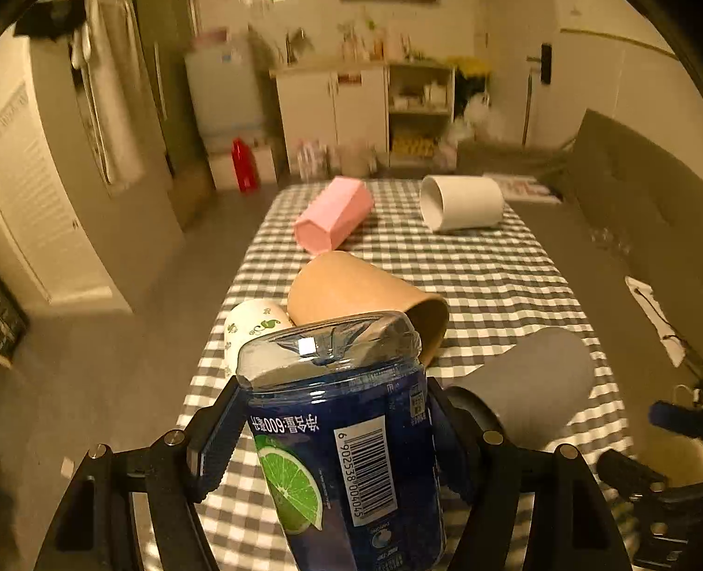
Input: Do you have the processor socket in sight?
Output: No.
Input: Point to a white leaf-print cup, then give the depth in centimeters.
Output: (x=250, y=328), 17.2 centimeters
